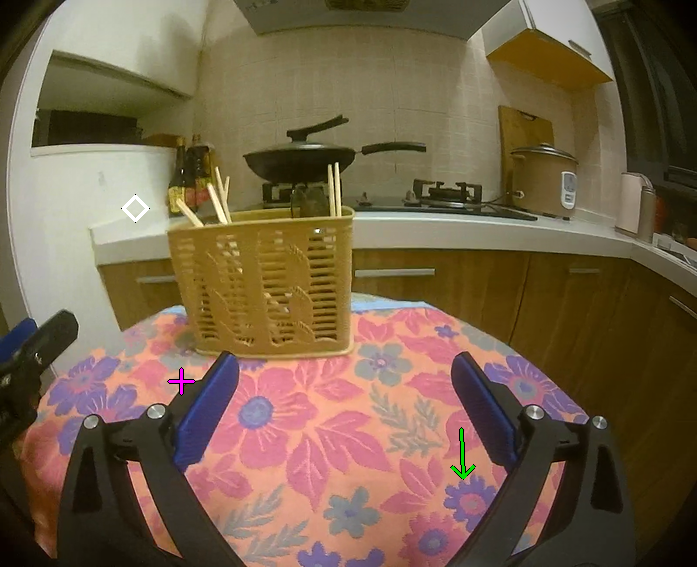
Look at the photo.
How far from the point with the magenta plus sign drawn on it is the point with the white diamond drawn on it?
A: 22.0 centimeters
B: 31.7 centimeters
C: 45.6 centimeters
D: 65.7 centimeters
D
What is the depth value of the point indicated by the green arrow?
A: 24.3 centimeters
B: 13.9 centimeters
B
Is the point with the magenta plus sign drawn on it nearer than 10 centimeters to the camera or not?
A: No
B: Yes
A
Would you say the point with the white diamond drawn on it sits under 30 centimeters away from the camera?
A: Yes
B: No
B
